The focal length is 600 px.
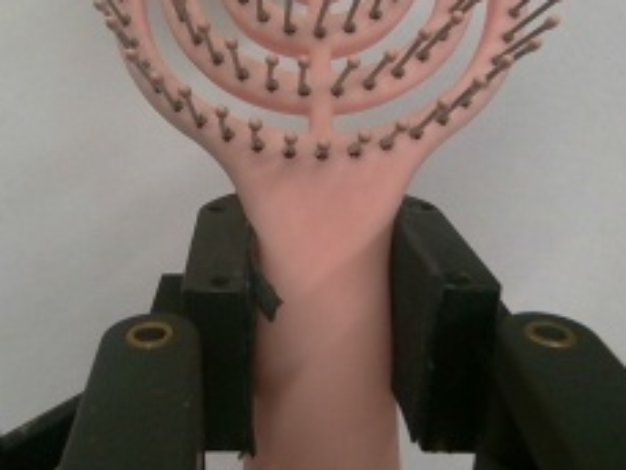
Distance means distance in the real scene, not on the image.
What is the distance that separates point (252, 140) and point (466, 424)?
5.1cm

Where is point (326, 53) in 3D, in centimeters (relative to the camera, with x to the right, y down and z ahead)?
(0.2, -2.7, 9.0)

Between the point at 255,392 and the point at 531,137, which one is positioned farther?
the point at 531,137

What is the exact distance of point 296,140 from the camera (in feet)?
0.298

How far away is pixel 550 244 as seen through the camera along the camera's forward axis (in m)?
0.195

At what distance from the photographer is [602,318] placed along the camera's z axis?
18.6 centimetres

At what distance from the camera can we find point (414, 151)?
3.68 inches

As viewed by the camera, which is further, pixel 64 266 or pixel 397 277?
pixel 64 266

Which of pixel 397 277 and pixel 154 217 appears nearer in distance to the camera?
pixel 397 277

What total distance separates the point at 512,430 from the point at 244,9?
0.226 feet

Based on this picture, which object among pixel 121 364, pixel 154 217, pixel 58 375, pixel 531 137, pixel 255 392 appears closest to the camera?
pixel 121 364

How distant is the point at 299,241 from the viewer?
9.2 centimetres

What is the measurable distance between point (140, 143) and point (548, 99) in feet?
0.476

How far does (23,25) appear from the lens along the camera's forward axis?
215 millimetres

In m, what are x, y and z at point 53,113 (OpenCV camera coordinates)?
(-0.091, -0.043, 0.199)

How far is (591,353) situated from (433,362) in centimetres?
1.9

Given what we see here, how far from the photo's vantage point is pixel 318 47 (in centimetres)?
9.0

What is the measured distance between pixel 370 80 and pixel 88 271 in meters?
0.120

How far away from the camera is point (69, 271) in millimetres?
175

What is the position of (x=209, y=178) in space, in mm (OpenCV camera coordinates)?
(-35, -18, 194)

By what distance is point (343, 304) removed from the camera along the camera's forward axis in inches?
3.65

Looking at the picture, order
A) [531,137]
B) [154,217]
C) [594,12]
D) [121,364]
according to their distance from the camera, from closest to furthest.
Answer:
[121,364], [154,217], [531,137], [594,12]

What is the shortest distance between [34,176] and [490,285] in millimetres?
161
